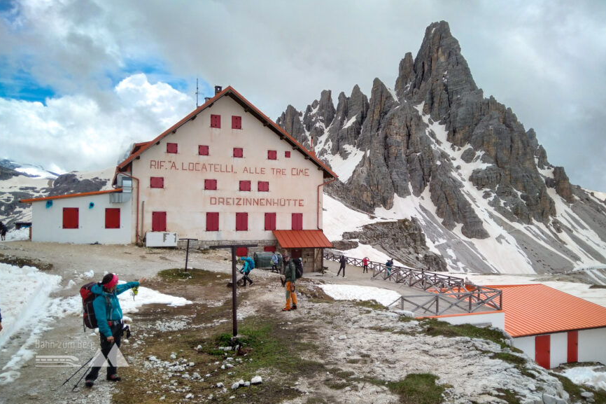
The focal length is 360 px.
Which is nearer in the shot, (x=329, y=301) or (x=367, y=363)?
(x=367, y=363)

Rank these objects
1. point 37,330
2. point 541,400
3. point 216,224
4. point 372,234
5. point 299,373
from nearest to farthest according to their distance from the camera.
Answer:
point 541,400, point 299,373, point 37,330, point 216,224, point 372,234

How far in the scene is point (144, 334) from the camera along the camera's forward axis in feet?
31.0

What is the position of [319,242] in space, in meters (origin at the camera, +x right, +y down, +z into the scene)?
(1.36, 3.34, 29.34)

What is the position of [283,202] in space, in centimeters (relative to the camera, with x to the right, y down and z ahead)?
(-164, 6, 3046)

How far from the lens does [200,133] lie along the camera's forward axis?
28.6 m

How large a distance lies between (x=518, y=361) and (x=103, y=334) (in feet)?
25.3

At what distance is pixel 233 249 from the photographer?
341 inches

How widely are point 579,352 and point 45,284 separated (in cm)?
2432

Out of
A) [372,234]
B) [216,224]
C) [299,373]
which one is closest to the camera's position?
[299,373]

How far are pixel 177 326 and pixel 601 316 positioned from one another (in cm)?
2176

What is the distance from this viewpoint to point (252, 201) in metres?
29.6

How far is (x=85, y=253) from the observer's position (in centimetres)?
2173

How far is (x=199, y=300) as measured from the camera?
13.9m

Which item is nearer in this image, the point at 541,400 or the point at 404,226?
the point at 541,400

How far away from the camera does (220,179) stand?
1138 inches

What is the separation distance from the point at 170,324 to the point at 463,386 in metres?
8.04

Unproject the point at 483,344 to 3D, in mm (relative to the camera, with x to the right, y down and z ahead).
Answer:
(3973, 3135, 7812)

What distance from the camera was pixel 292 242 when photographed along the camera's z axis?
28816 millimetres

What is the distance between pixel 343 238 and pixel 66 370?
52.1 m

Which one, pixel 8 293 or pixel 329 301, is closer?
pixel 8 293

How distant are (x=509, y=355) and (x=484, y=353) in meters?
0.47

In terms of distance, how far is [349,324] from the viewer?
33.5ft
